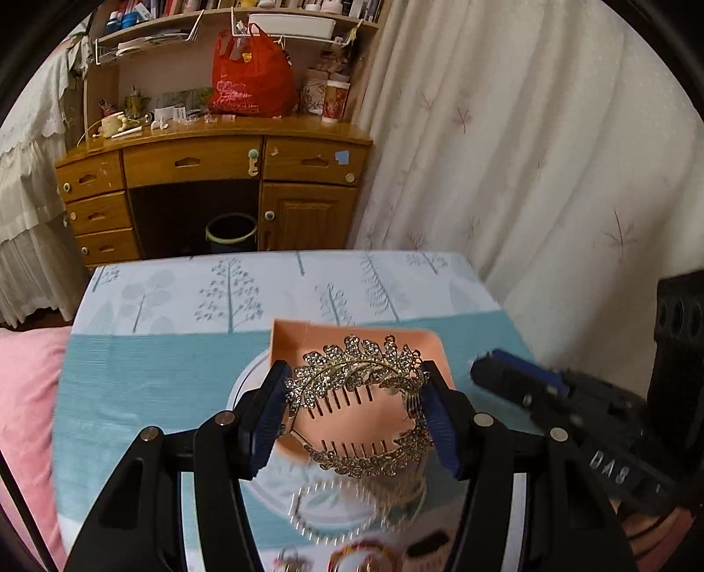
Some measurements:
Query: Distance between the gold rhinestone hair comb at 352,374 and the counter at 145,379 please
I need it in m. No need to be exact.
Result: Estimated: 0.25 metres.
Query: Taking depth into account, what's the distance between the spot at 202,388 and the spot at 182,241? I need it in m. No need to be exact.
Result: That's roughly 1.22 metres.
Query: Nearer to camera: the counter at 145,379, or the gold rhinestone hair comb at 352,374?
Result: It looks like the gold rhinestone hair comb is nearer.
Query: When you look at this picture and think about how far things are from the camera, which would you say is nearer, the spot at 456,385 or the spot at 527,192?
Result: The spot at 456,385 sits closer.
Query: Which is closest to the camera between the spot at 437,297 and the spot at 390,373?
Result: The nearer one is the spot at 390,373.
